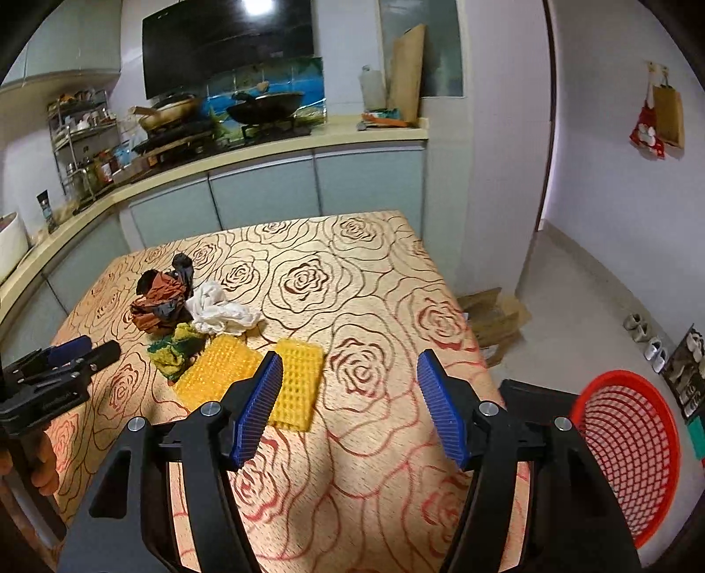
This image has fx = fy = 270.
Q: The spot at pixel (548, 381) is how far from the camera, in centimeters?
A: Maybe 83.7 centimeters.
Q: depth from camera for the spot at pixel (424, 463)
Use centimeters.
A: 15.3 centimeters, roughly.
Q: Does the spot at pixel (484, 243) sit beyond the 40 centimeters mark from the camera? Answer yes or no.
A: Yes
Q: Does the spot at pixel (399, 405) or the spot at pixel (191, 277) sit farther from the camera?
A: The spot at pixel (191, 277) is farther.
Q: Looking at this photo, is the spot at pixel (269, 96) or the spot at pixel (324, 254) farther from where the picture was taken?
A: The spot at pixel (269, 96) is more distant.
